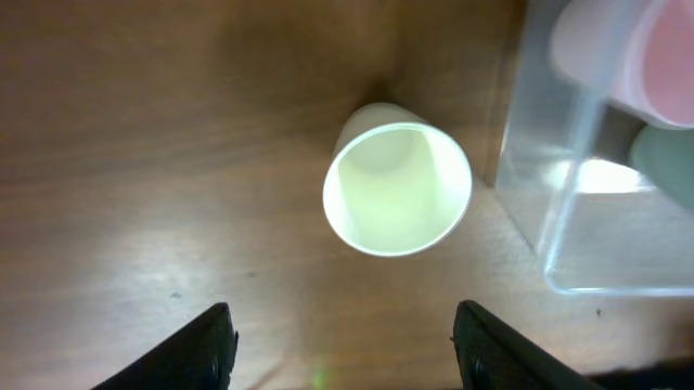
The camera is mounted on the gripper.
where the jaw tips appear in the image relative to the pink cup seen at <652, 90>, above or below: Below.
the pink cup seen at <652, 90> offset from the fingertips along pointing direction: 9 cm.
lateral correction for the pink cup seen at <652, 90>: Right.
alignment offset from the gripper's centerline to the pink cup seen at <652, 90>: Right 13 cm, then up 5 cm.
